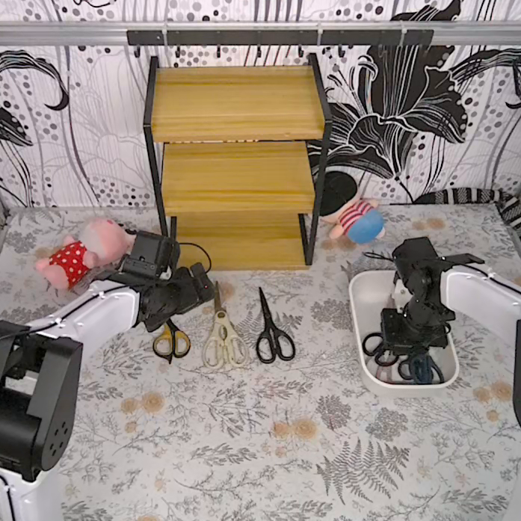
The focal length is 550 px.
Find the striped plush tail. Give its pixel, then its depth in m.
(509, 204), 1.234 m
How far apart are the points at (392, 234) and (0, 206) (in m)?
0.878
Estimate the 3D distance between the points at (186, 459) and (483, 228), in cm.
81.0
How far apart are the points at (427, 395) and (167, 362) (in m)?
0.461
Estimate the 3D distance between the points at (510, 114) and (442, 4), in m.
0.303
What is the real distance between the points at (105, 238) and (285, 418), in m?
0.493
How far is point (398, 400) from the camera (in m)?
0.941
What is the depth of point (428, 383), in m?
0.928
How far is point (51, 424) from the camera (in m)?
0.519
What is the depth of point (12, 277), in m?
1.128
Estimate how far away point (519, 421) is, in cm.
57.1
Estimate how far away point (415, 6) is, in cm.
92.8
